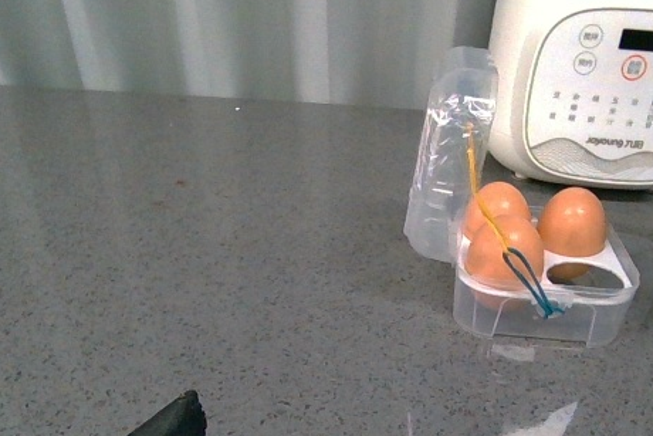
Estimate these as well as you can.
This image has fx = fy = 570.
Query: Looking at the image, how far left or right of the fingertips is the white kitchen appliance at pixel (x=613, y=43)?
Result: 16.6 centimetres right
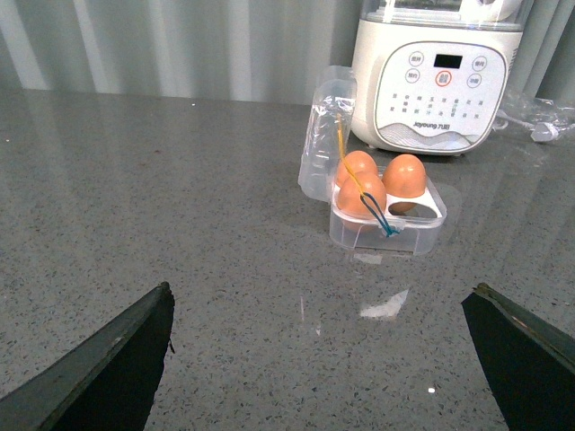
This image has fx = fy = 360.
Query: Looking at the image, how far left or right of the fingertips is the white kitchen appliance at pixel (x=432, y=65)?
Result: 16.6 centimetres right
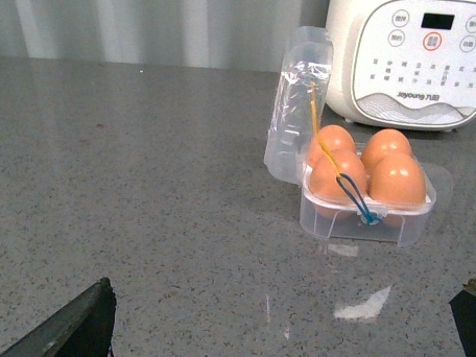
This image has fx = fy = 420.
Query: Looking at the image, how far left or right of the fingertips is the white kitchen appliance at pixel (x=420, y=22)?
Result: 16.9 centimetres right
